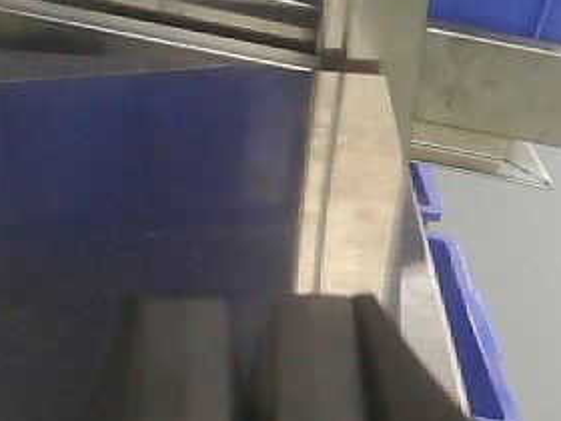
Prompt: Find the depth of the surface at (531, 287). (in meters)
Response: 1.747 meters.

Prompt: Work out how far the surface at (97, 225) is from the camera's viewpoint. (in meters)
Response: 0.417 meters.

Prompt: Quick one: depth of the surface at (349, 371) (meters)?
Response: 0.103 meters.

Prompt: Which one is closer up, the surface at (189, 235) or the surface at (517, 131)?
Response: The surface at (189, 235).

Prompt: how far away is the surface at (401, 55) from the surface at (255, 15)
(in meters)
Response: 0.101 meters.

